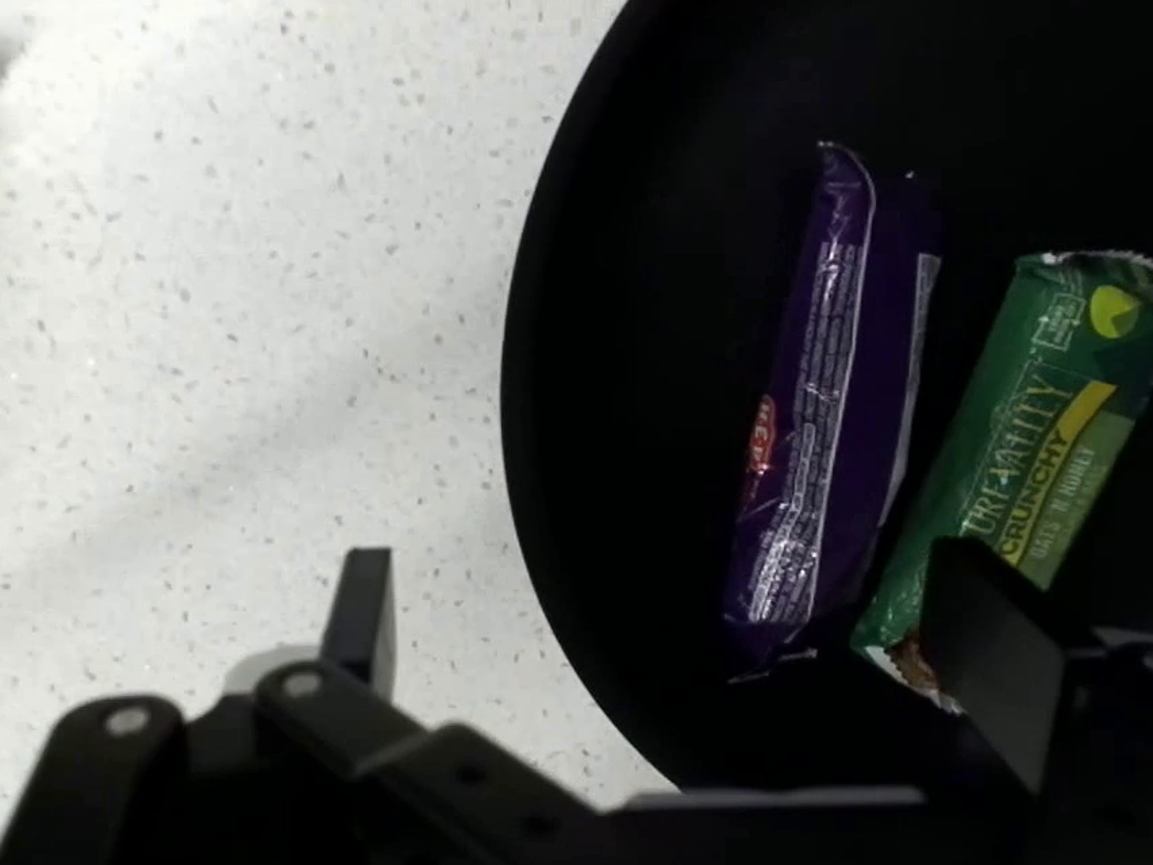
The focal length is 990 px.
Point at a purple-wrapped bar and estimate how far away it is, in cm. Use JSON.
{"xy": [822, 416], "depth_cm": 25.2}
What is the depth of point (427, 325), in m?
0.28
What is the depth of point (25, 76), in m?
0.25
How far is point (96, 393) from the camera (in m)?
0.28
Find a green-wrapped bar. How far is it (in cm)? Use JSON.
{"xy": [1038, 416], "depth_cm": 25.6}
